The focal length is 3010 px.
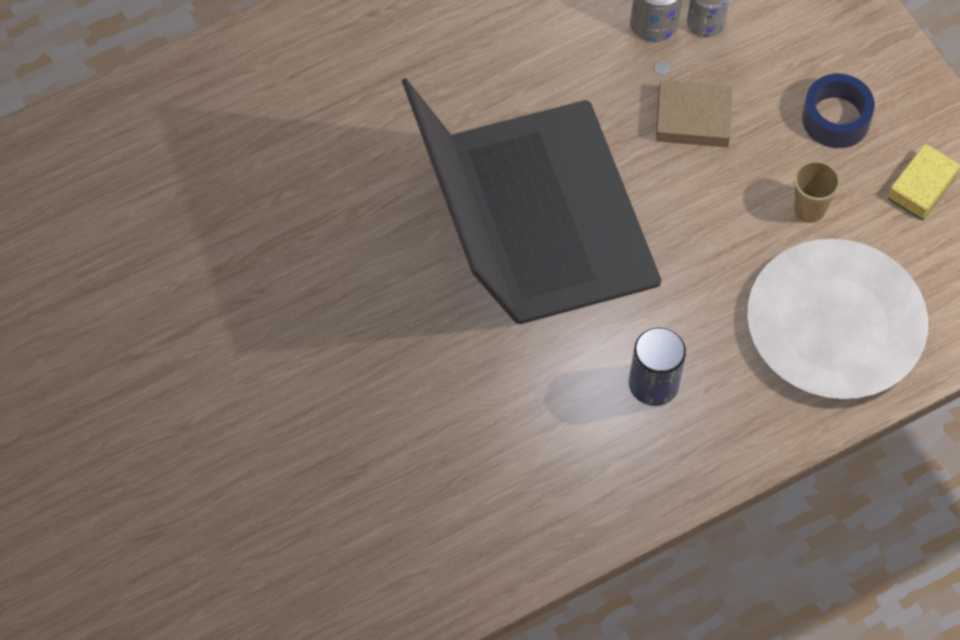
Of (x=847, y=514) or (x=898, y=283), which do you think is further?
(x=847, y=514)

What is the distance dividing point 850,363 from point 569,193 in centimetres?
48.8

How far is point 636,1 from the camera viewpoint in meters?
4.552

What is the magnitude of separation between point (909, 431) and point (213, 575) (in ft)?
5.055

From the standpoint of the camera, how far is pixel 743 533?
512.4 cm

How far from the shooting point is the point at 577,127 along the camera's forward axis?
452.6 centimetres

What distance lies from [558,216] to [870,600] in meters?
1.036

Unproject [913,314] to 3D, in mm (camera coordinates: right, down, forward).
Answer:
(633, -8, 4389)

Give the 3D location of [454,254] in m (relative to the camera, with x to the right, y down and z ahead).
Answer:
(-0.038, -0.096, 4.430)

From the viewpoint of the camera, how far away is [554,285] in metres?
4.396

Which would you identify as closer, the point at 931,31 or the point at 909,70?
the point at 909,70

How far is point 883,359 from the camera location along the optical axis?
4.363 metres

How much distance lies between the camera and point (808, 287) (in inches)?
173.98

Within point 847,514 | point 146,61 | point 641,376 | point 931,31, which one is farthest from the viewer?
point 931,31

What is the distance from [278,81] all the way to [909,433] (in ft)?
4.473

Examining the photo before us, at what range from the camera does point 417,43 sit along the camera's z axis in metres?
4.602

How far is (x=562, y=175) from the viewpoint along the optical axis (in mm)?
4486
